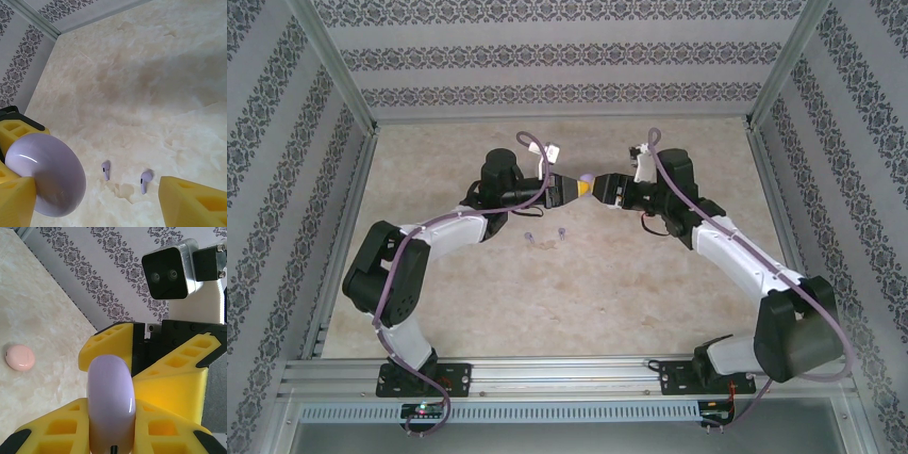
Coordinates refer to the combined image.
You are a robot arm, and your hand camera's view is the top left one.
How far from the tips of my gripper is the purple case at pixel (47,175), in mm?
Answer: 26 mm
